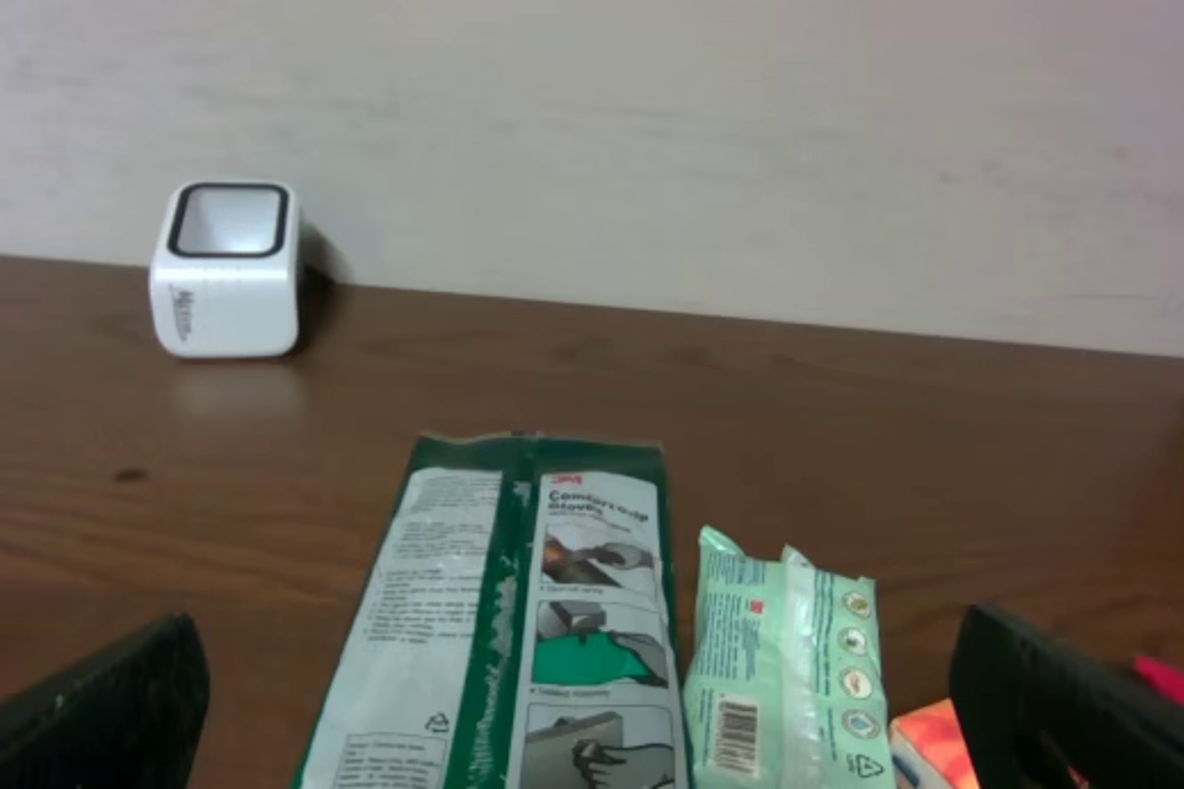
Carrying the white barcode scanner to the pale green packet means a horizontal move to the right in the frame.
the white barcode scanner is the destination; in depth from the camera, the pale green packet goes farther
The answer for where the pale green packet is vertically in the image relative to the white barcode scanner is down.
